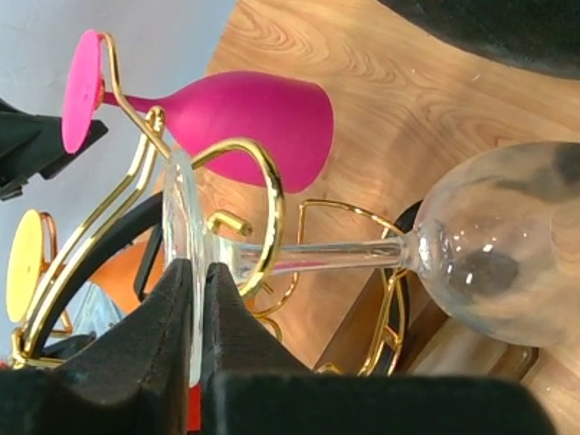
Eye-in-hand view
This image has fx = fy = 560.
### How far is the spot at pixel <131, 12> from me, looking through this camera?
75.2 cm

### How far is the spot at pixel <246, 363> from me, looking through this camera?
8.3 cm

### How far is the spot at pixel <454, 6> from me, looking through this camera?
23.9 cm

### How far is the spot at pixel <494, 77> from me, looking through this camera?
43.9 cm

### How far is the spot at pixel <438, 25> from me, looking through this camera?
27.0 cm

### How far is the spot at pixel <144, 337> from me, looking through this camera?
9.1 cm

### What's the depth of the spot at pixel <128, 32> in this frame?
76.3 cm

